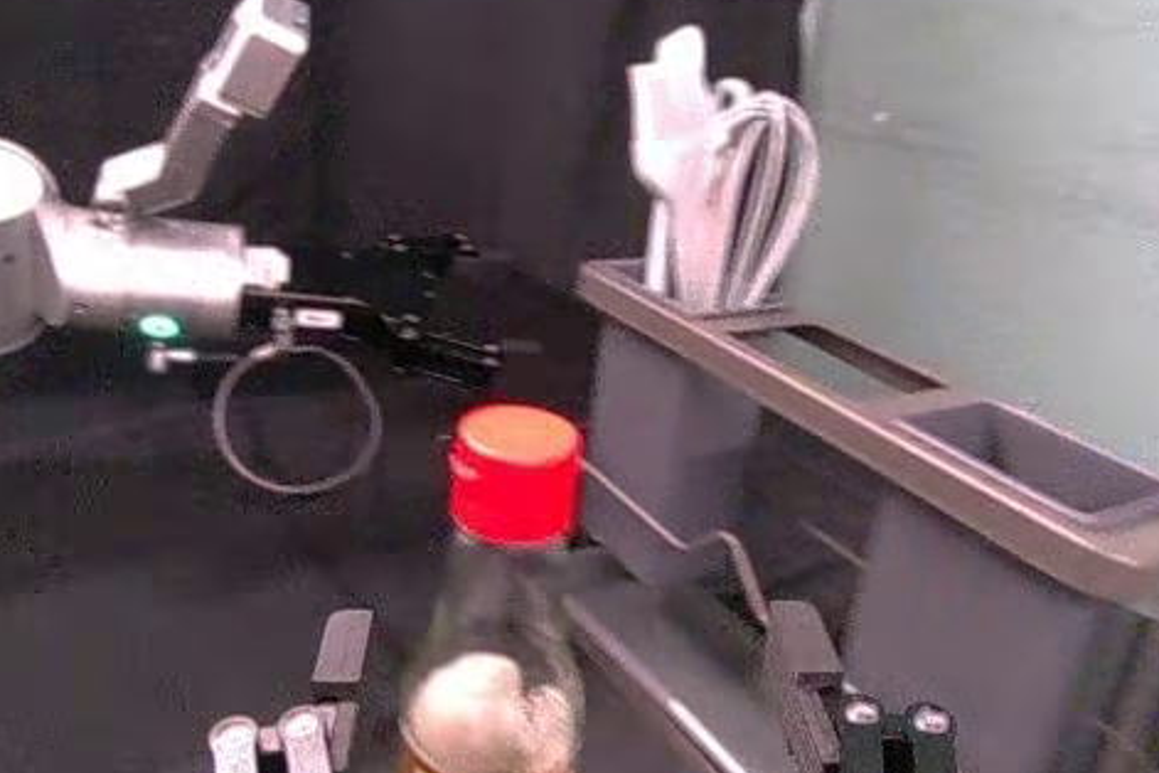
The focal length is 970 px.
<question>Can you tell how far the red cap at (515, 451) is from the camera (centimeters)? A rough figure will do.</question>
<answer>22cm</answer>
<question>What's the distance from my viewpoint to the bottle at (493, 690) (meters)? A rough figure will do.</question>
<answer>0.22m</answer>
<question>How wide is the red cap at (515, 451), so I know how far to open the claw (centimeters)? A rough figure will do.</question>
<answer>3cm</answer>
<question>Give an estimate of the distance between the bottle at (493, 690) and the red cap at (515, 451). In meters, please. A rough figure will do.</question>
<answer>0.05m</answer>
